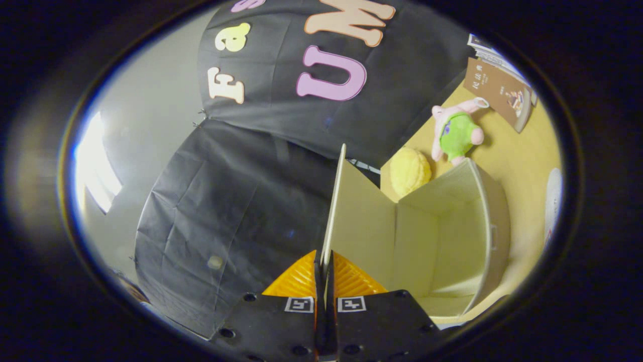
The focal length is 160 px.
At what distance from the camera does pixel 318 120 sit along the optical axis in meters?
0.827

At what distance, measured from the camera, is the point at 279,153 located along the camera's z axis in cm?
92.1

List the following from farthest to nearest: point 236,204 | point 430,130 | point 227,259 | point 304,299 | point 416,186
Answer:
point 236,204
point 227,259
point 430,130
point 416,186
point 304,299

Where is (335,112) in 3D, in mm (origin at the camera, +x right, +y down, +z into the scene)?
(50, -435, 760)

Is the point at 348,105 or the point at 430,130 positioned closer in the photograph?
the point at 430,130

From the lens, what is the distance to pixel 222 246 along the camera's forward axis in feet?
2.079

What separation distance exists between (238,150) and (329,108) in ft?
1.979

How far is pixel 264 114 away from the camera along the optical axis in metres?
0.870

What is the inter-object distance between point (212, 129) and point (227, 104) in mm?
246

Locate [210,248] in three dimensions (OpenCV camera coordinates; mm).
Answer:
(-565, 342, 614)

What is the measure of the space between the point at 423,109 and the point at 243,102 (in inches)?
40.25

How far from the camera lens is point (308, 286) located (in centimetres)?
8.6

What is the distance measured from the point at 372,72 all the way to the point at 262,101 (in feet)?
2.065

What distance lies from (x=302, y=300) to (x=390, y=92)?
810mm

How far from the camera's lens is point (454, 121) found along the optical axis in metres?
0.278

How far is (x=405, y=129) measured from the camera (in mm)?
720

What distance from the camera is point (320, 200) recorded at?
83.8cm

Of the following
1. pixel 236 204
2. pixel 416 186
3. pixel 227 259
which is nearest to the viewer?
pixel 416 186

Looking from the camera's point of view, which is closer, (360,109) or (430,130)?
(430,130)

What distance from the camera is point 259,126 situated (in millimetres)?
969

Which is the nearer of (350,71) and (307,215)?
(350,71)

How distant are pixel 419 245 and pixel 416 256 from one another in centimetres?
3.0

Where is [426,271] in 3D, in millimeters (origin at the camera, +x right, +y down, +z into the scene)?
(225, 214, 271)
